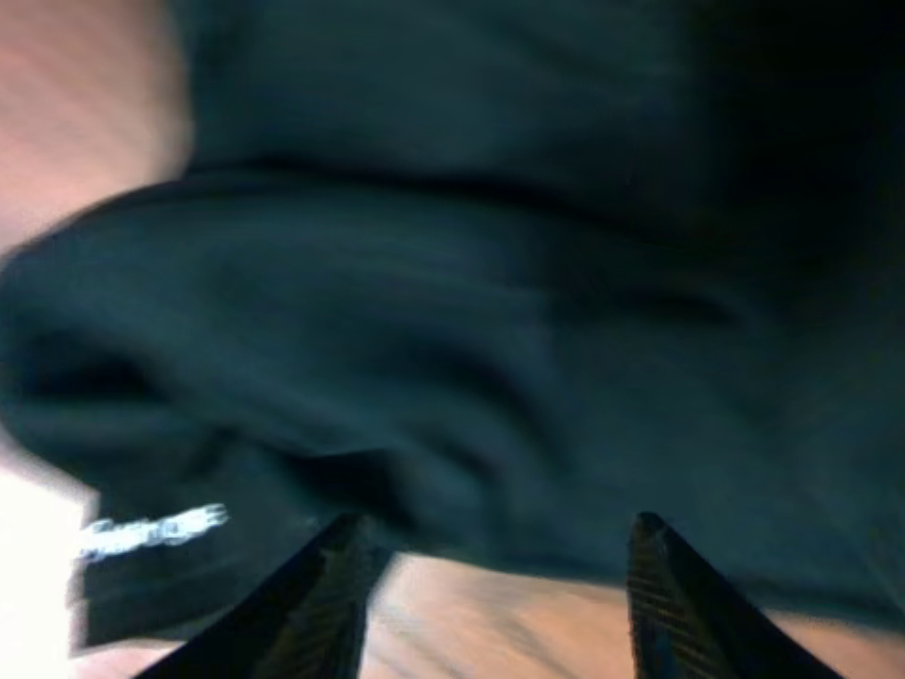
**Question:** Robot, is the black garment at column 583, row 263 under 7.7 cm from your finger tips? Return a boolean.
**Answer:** False

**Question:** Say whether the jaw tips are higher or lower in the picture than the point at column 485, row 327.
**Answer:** Lower

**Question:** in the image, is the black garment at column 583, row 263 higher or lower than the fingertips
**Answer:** Higher

